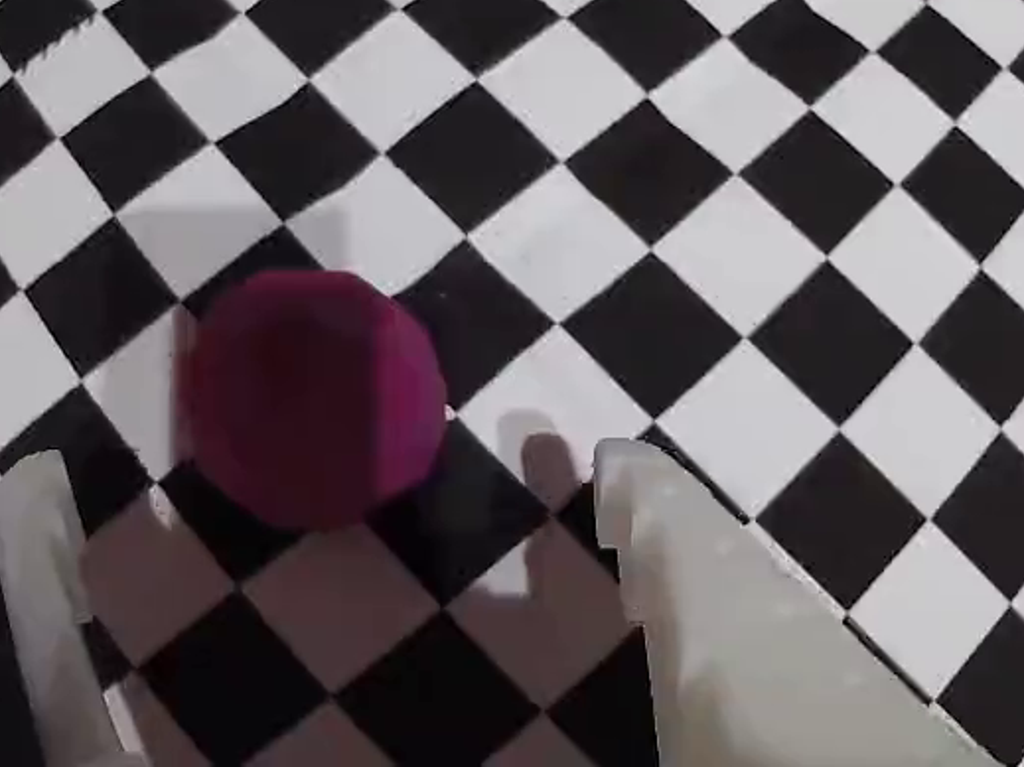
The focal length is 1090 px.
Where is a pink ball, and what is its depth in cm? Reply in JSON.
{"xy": [312, 397], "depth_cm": 12.4}
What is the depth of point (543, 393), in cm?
15.5
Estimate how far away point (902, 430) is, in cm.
15.3
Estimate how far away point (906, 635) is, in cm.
13.9
